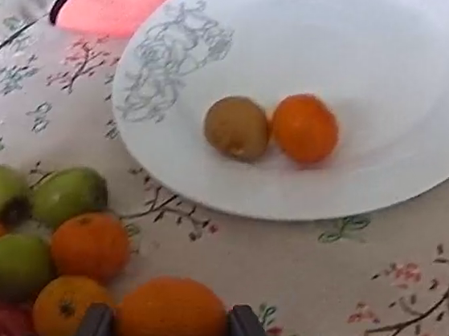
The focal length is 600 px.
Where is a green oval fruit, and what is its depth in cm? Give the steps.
Pixel: (65, 194)
Endpoints: (31, 208), (105, 182)
Size in the image = √((105 − 31)² + (208 − 182)²) = 78 px
Real size ≈ 3.6 cm
Distance from the camera = focal length × real size / size in the image = 600 × 3.6 / 78 = 27.7 cm
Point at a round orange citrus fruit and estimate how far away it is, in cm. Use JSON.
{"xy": [61, 306], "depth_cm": 21.5}
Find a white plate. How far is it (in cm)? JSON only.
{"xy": [386, 35], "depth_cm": 29.4}
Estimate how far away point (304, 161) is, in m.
0.245
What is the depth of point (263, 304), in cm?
21.8
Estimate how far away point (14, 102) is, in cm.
36.2
